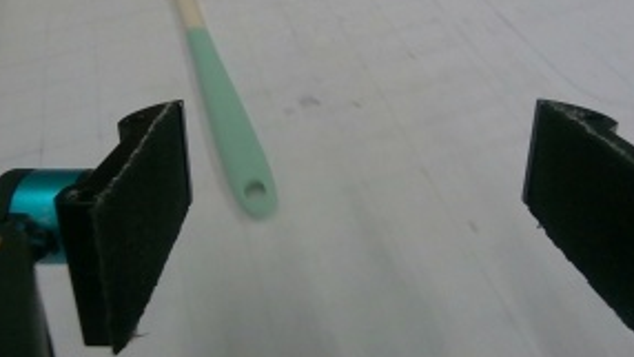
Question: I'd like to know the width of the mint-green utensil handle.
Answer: 0.6 inches

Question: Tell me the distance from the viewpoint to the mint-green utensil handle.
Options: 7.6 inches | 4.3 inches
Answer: 7.6 inches

